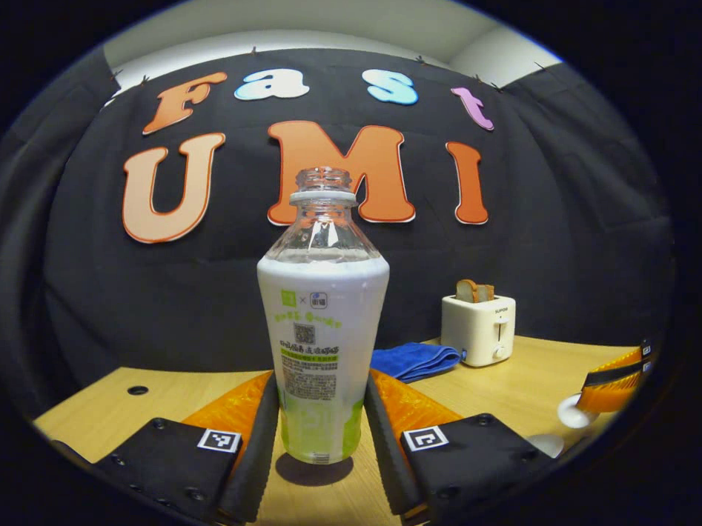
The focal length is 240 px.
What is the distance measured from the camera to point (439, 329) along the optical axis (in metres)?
0.590

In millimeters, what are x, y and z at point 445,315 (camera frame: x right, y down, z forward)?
(239, 145, 548)

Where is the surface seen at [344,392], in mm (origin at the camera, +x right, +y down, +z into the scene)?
(-1, 70, 98)

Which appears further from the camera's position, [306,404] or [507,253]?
[507,253]

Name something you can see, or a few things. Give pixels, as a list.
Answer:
- teacup [545,443]
- water bottle [322,330]

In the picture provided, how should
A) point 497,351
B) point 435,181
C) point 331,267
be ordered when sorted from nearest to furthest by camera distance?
point 331,267, point 497,351, point 435,181

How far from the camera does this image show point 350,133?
1.671 ft

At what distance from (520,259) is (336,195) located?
2.555 ft

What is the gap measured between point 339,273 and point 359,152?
521 millimetres

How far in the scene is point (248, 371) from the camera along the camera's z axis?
17.59 inches

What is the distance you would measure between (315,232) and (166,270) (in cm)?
47.6

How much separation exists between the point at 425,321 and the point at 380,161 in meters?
0.461

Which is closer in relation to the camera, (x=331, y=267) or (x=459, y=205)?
(x=331, y=267)

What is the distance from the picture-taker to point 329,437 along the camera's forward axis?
4.06 inches

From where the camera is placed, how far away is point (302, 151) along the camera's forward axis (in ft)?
1.546

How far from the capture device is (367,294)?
8.8 centimetres

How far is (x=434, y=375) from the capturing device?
1.318ft

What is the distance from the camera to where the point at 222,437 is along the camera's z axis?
5.3cm
